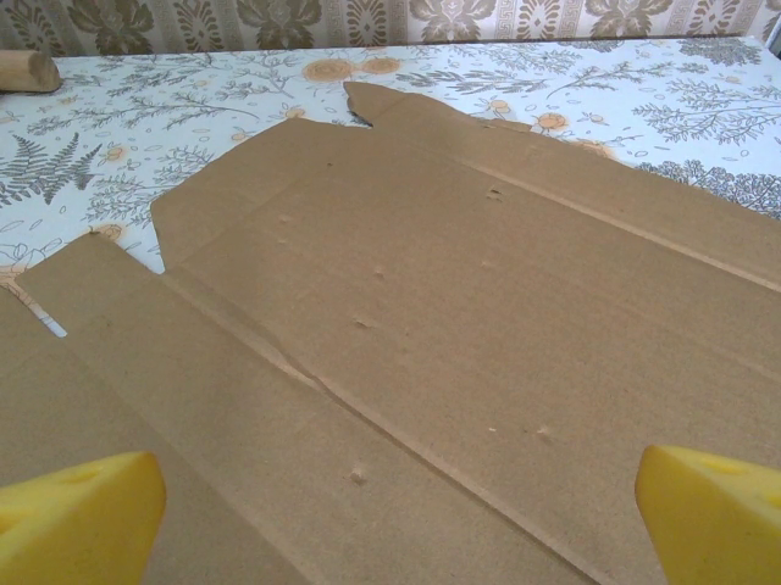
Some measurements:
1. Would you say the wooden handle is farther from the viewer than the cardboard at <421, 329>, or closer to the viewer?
Farther
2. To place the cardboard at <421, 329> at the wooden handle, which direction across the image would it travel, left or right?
Left
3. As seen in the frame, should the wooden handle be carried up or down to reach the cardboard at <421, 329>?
Down
